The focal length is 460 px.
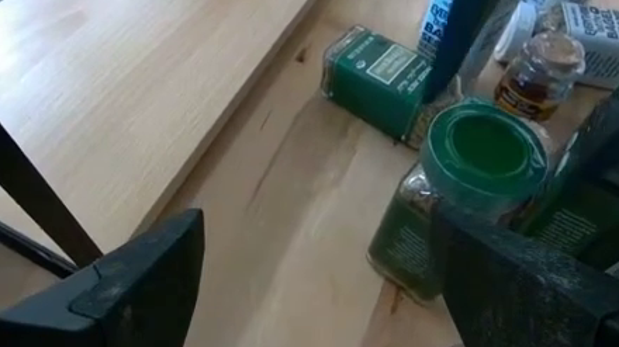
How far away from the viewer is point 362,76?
0.951 ft

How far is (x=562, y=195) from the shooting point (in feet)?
0.728

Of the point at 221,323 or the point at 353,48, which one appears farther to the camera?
the point at 353,48

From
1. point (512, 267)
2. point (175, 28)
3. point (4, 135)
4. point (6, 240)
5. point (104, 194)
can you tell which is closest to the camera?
point (512, 267)

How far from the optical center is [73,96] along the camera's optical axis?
0.256 meters

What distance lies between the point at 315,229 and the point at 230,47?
5.06 inches

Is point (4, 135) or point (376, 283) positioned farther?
point (376, 283)

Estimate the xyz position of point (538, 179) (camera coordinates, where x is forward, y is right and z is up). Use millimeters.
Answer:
(176, 84, -2)

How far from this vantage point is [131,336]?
0.066m

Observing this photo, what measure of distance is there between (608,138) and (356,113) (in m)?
0.179

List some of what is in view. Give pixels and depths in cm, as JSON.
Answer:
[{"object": "green box", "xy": [379, 80], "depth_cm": 28.6}]

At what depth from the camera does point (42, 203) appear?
0.146 m

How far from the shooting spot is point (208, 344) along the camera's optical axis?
23.1 centimetres

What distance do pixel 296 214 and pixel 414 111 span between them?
0.096 m

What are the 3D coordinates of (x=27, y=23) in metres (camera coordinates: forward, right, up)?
(0.289, -0.192, 0.102)

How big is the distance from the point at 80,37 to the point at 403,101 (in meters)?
0.214

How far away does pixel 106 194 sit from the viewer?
0.730ft

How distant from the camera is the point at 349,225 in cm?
27.5
